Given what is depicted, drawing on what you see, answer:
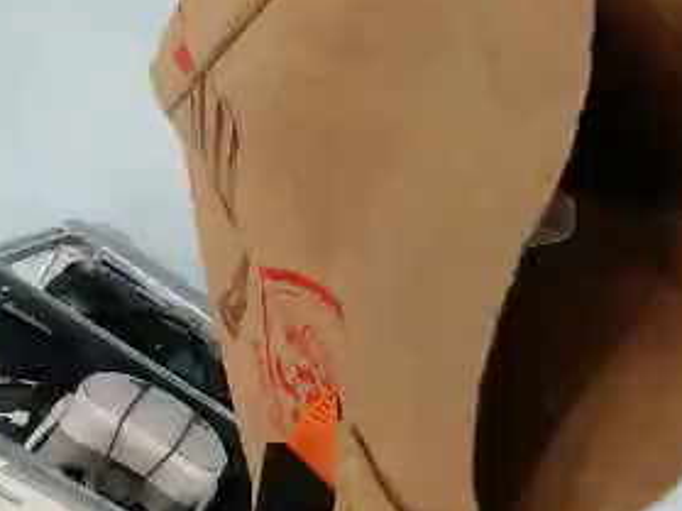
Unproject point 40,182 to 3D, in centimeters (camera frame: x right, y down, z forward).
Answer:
(-46.2, -10.9, 92.4)

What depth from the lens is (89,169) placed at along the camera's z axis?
92.3cm

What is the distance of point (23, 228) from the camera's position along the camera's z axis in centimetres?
93.5

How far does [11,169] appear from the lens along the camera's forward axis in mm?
919

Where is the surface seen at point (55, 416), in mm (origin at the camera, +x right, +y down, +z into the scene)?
(-265, 150, 530)

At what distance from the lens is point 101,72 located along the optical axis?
900 millimetres

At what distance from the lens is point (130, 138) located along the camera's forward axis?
917 mm

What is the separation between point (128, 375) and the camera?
2.034ft

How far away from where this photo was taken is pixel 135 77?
90.5 cm

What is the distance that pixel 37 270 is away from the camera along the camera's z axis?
2.602ft

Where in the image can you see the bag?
(436, 123)
